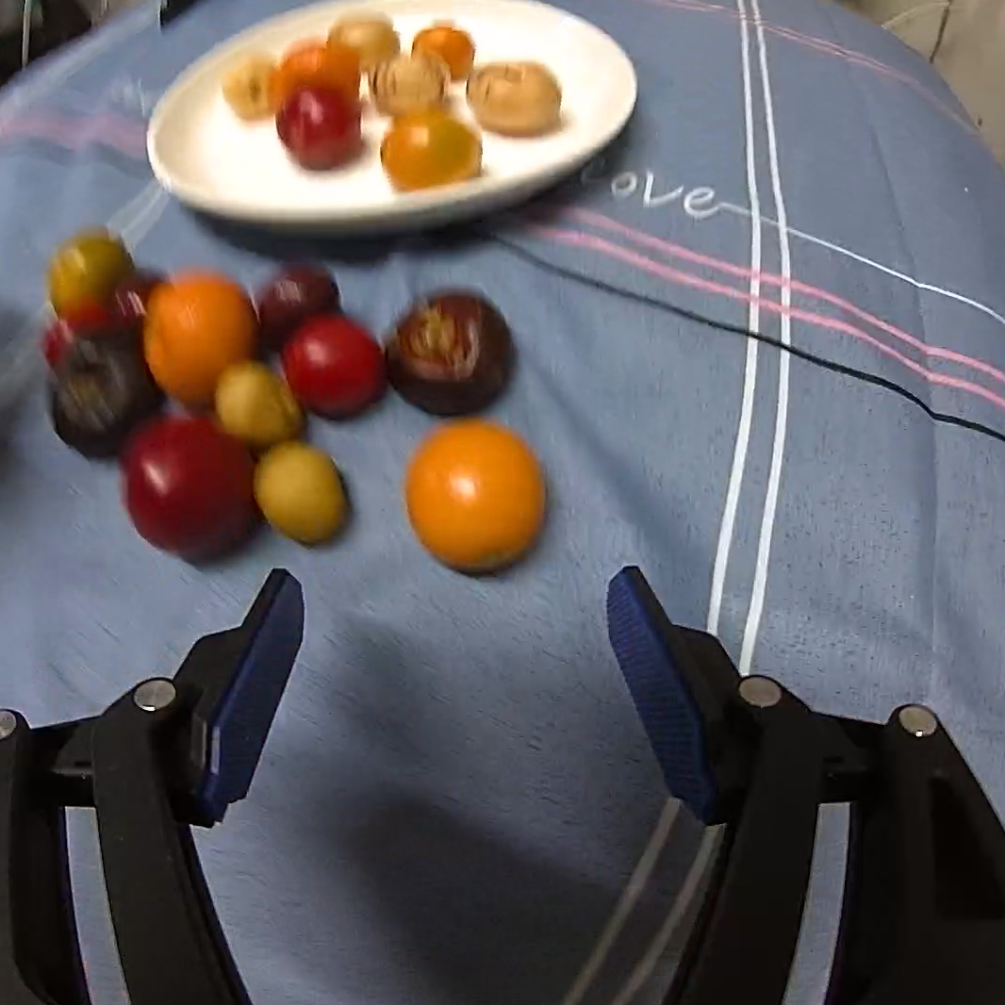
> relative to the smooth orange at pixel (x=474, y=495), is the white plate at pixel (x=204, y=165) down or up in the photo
Up
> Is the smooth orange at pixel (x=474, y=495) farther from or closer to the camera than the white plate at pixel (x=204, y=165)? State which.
Closer
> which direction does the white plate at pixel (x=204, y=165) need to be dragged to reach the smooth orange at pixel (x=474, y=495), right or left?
Right
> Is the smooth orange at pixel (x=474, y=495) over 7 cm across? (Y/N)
N
